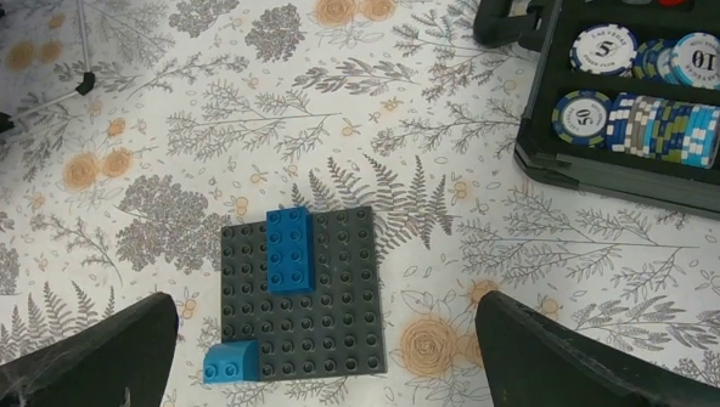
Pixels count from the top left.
What's the length of the vector from the case at x=647, y=185 to the spot at pixel x=601, y=271? [millimetres] Reply in plain English.

Roughly 65 mm.

Checking: how far is the case at x=647, y=185 from my camera right now? [millimetres] Reply in plain English.

Its depth is about 351 mm.

please estimate depth for the spot at pixel x=459, y=357
[millimetres] Reply in plain English.

Roughly 370 mm.

Please compute the straight-line distance between the spot at pixel x=647, y=118 and the spot at pixel x=459, y=357. [millimetres] Reply in plain English.

Looks like 197 mm.

Distance of the spot at pixel x=389, y=187 from the lens? [millimetres] Reply in plain English.

Maybe 424 mm.

Distance from camera to the spot at pixel x=55, y=193: does it exceed 850 mm?

no

Range to the spot at pixel x=647, y=118? [millimetres] Reply in plain English.

The depth is 341 mm.

